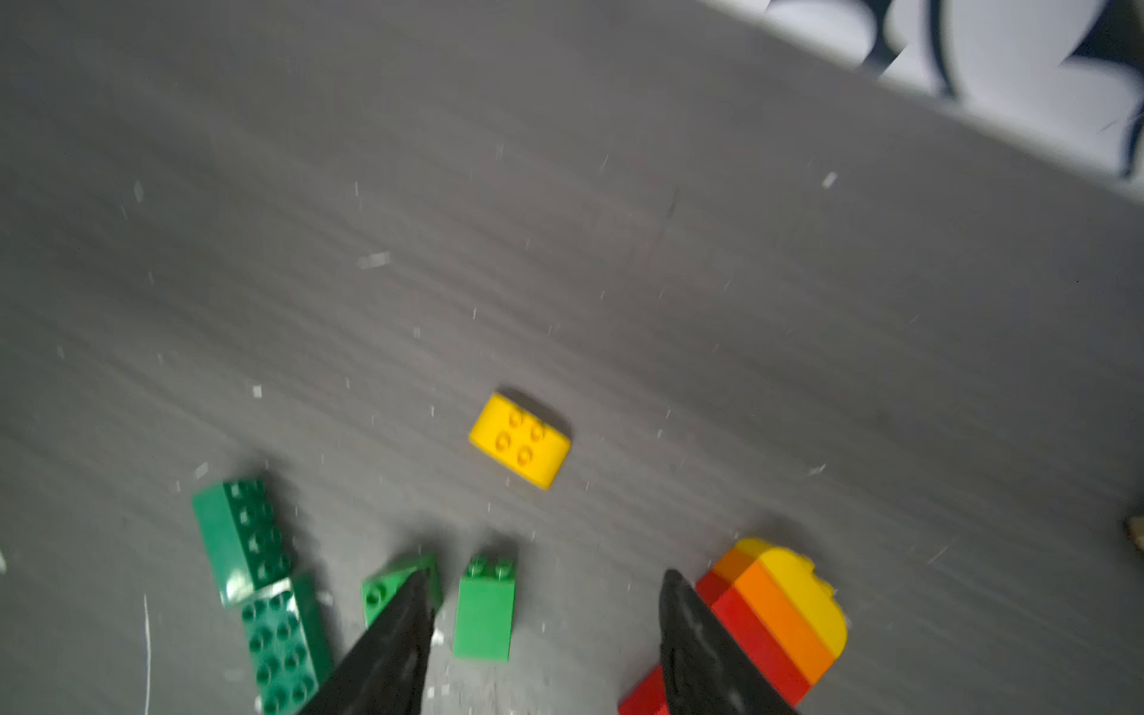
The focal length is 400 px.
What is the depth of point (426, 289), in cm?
29.2
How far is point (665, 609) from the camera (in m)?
0.091
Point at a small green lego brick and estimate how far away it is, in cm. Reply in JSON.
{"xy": [482, 636], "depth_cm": 21.8}
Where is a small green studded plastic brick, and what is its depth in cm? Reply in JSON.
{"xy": [291, 659], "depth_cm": 22.7}
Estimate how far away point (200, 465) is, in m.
0.265
